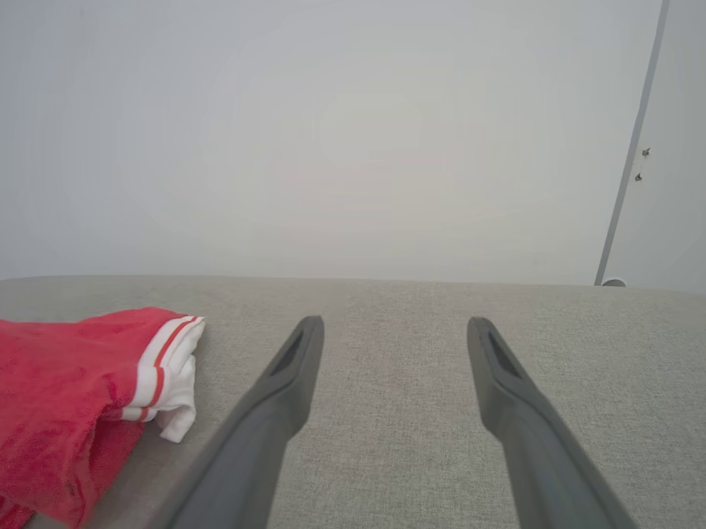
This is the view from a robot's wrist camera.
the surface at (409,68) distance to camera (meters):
0.46
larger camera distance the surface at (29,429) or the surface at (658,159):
surface at (658,159)
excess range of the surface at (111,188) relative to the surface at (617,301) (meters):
0.29
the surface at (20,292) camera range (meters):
0.51
